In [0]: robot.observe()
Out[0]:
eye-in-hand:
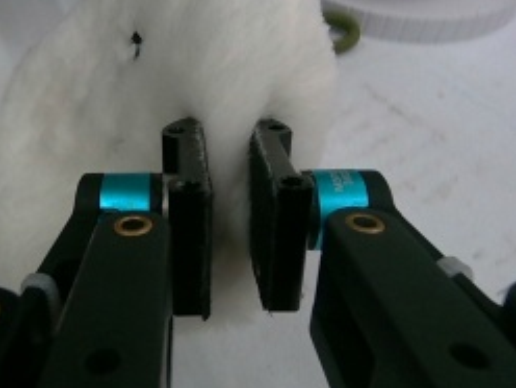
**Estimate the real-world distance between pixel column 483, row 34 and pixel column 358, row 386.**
roughly 0.262 m

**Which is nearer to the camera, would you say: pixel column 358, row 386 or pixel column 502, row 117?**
pixel column 358, row 386

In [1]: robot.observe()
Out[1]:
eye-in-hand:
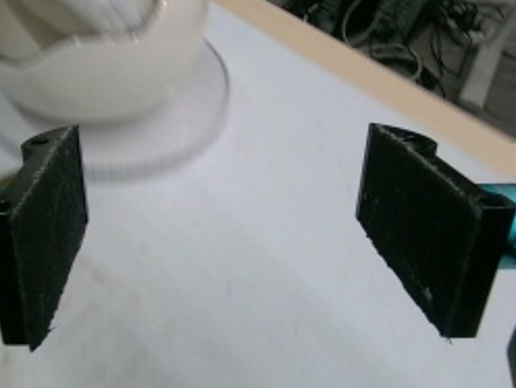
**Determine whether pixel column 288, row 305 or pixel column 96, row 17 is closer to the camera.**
pixel column 96, row 17

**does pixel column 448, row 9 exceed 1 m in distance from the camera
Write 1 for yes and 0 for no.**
1

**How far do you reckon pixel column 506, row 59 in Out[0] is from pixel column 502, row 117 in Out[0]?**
roughly 0.051 m

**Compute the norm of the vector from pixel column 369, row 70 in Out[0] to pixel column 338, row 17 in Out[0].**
roughly 0.037 m

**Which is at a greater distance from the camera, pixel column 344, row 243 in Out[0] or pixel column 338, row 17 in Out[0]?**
pixel column 338, row 17 in Out[0]

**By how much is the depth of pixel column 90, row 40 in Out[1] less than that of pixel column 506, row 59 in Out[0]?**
0.076 m

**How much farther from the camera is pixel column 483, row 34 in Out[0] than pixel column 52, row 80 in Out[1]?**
0.078 m

